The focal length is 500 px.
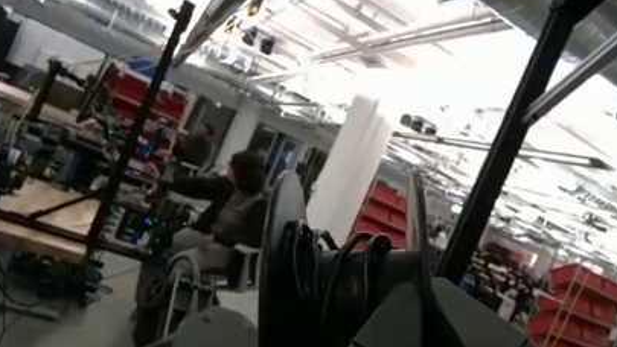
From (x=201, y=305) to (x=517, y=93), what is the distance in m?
0.552

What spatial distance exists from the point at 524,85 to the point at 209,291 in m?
0.545

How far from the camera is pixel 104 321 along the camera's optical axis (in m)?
3.102

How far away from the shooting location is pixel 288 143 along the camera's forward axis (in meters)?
5.492

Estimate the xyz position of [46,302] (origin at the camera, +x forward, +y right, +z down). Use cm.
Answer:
(303.2, -152.1, 76.1)

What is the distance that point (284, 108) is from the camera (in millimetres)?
5512

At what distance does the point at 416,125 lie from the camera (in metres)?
5.231

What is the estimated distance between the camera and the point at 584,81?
0.661 metres

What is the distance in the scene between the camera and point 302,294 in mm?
121

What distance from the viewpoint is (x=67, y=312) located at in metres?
3.038

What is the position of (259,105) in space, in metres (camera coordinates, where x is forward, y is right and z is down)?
(5.485, -0.502, -0.718)

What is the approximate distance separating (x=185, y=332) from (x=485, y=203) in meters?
0.564

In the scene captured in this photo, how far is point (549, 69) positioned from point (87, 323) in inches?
118.45

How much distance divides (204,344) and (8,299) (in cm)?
301.2

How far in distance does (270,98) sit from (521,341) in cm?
550.8

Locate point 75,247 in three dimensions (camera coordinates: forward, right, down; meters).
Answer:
(2.007, -0.891, 0.290)

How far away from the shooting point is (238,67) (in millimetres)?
5473

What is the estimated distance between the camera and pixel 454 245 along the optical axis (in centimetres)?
73.4
